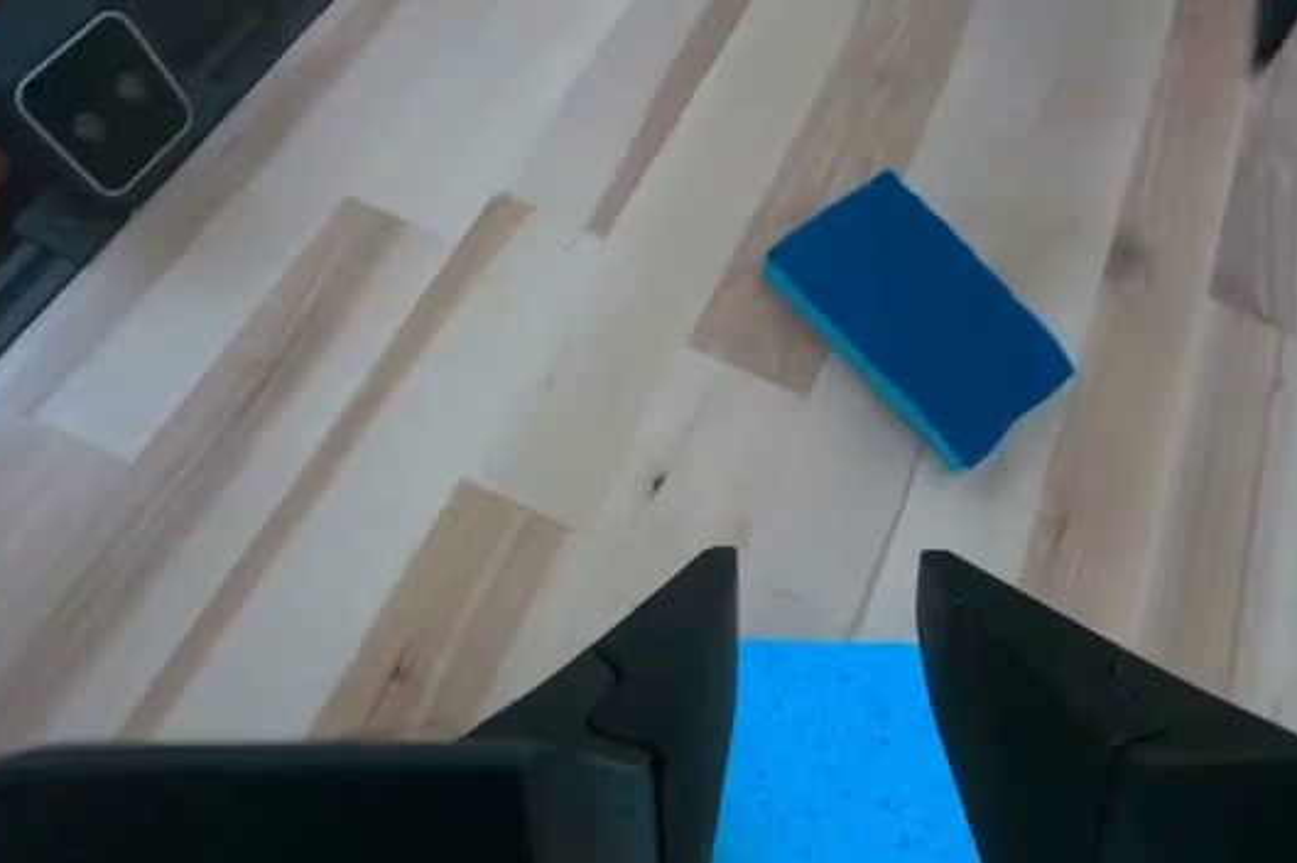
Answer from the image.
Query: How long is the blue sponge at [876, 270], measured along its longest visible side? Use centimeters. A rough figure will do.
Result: 10 centimeters
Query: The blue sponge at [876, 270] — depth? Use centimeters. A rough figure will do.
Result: 28 centimeters
